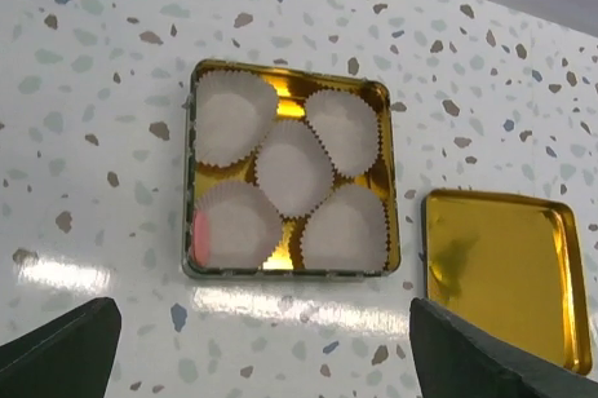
Question: Horizontally speaking, is the tray near [504, 266] right of the tool tip? Answer yes or no.
Answer: Yes

Question: How far ahead of your fingertips is the tray near [504, 266], counting only the way the gripper faces? (Unit: mm)
Answer: It's 215 mm.

